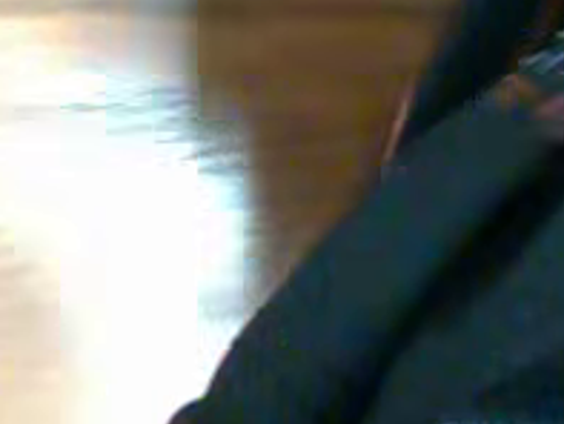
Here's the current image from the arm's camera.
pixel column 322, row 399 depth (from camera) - 10 cm.
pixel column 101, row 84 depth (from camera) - 15 cm.
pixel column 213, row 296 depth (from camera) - 17 cm.
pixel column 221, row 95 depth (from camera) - 15 cm.
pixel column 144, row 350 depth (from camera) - 18 cm.
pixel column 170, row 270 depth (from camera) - 17 cm.
